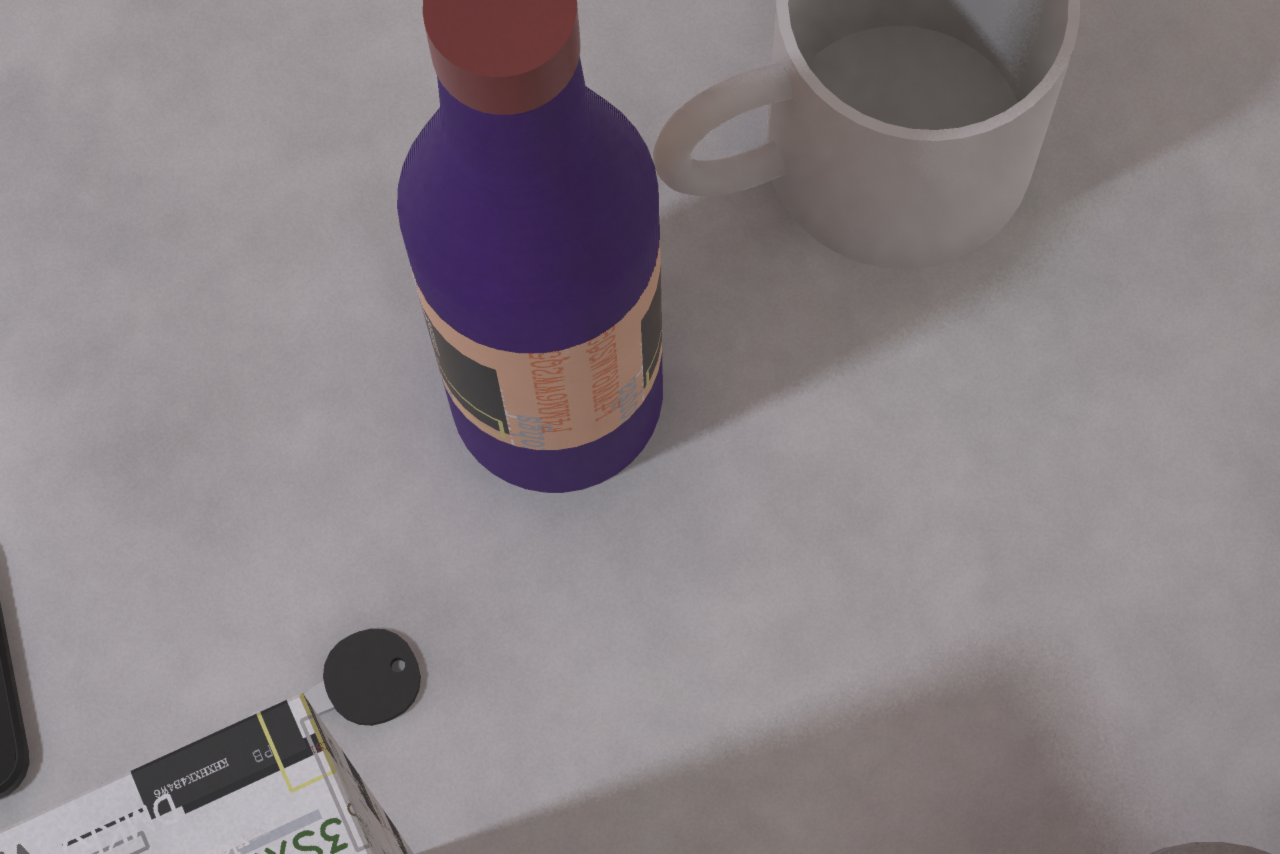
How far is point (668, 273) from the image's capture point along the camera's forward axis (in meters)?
0.72

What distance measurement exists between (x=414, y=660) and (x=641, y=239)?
0.17 m

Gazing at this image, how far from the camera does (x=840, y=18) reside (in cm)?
72.1

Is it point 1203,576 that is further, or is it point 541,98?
point 1203,576

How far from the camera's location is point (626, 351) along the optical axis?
2.012 ft

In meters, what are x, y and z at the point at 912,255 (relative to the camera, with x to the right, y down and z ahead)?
(0.077, -0.048, 0.706)

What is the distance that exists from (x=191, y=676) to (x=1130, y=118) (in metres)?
0.31

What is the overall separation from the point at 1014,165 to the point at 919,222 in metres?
0.03

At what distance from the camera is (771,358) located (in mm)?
708

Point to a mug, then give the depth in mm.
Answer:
[899, 81], 730 mm

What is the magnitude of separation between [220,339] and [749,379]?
0.493 ft

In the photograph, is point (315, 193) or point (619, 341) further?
point (315, 193)

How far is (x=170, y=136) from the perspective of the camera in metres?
0.73

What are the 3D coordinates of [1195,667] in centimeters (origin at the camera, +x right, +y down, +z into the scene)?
(15.0, 6.5, 67.9)

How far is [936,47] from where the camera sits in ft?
2.40

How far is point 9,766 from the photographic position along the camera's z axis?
2.191 feet

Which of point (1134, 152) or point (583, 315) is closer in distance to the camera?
point (583, 315)

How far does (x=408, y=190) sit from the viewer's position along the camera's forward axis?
0.56m
